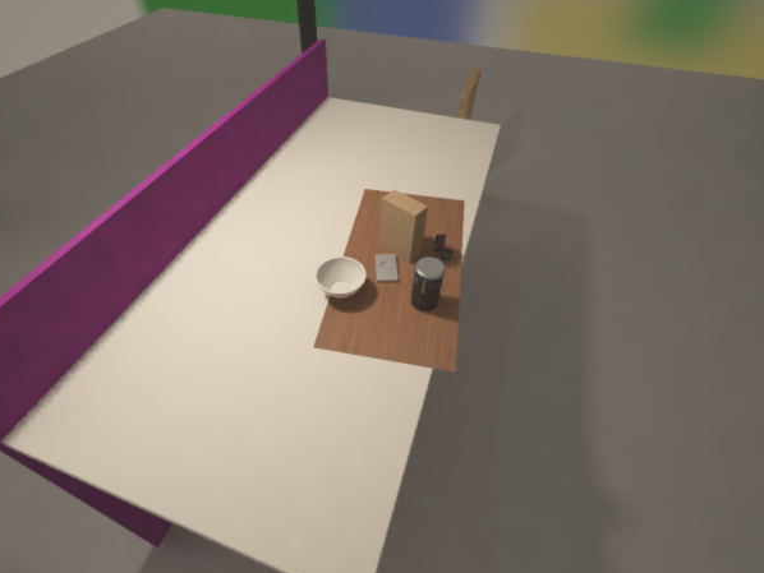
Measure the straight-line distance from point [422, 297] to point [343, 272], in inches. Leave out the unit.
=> 8
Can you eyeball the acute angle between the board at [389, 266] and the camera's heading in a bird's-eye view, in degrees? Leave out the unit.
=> 6
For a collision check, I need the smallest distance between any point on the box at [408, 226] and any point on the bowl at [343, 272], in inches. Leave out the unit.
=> 5
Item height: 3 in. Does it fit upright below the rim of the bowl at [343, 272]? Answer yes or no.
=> no
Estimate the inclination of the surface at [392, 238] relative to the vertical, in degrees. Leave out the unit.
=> 0
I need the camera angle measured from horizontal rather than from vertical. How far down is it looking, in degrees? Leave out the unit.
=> 48
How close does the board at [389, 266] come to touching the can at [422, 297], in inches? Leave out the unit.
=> 2
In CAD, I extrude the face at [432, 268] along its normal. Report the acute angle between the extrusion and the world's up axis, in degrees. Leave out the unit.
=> 1
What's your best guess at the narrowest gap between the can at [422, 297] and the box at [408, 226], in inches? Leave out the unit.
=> 4
